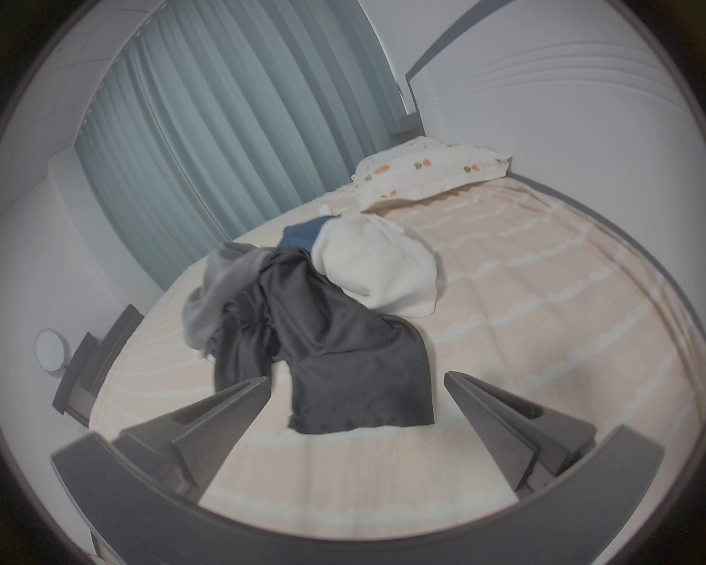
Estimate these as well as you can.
1. Check whether the distance from the camera to the surface at <345, 201> is below 20 in.
No
2. Out of the surface at <445, 169> and the surface at <408, 351>, which is closer in? Reply in plain English.
Of the surface at <445, 169> and the surface at <408, 351>, the camera is closer to the surface at <408, 351>.
3. the surface at <276, 169> further from lens than the surface at <378, 116>
Yes
4. Which has the lower depth value, the surface at <354, 312> or the surface at <469, 158>? Reply in plain English.
Comparing the surface at <354, 312> and the surface at <469, 158>, the smaller distance from the camera belongs to the surface at <354, 312>.
5. How far is the surface at <469, 158> away from the surface at <354, 312> (inches)? Reply in plain English.
The distance of the surface at <469, 158> from the surface at <354, 312> is about 20 in.
6. How far is the surface at <345, 201> away from the surface at <445, 169> (inches)? Reply in plain English.
The real-world distance between the surface at <345, 201> and the surface at <445, 169> is approximately 16 in.
